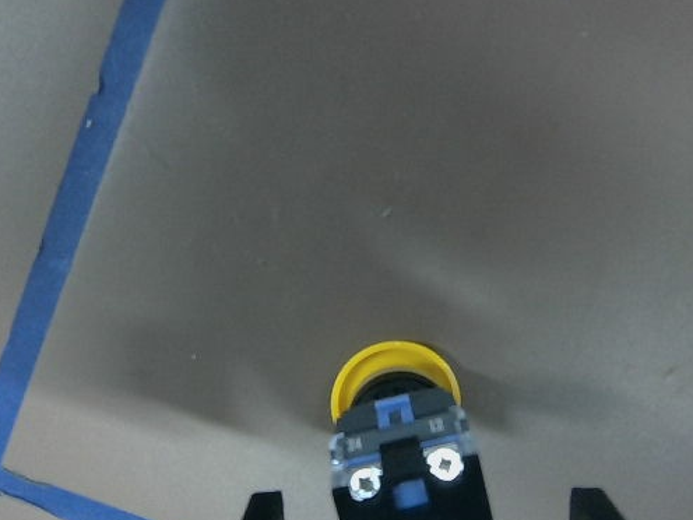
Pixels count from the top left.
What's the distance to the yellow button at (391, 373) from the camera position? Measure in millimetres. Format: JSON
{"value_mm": 185}
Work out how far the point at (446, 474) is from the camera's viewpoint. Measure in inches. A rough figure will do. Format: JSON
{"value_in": 5}
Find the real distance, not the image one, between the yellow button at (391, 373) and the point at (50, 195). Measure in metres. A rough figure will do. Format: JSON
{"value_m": 0.11}
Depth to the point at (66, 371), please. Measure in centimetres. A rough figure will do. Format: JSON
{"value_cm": 19}
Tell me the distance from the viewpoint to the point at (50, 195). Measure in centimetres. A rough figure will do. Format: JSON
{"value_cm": 19}
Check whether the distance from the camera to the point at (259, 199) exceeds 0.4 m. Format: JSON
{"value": false}
